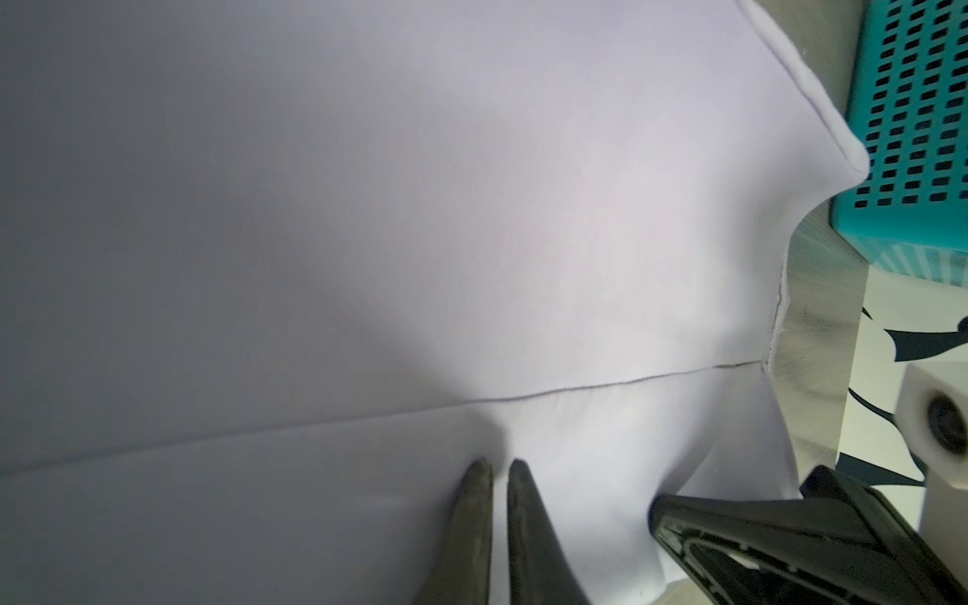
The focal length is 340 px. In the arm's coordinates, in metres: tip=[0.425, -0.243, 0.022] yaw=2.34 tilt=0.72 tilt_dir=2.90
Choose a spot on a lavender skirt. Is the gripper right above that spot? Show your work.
Lavender skirt: at (367, 209)
Where the gripper would land: (490, 480)
Offset right in the image ≈ -0.032 m
Offset up in the image ≈ 0.068 m
Image right, in the arm's axes = (cos(yaw), sin(yaw)) = (cos(2.34), sin(2.34)) = (-0.696, 0.718)
Image up, in the arm's axes = (-sin(yaw), cos(yaw)) = (-0.718, -0.696)
Move = offset right × image right + offset up × image up = -0.032 × (-0.696, 0.718) + 0.068 × (-0.718, -0.696) = (-0.027, -0.070) m
New position = tip + move = (0.425, -0.243) + (-0.027, -0.070) = (0.398, -0.313) m
Distance to move = √((-0.027)² + (-0.070)²) = 0.075 m
Lined up (within 0.02 m)? 0.075 ≥ 0.02, so no
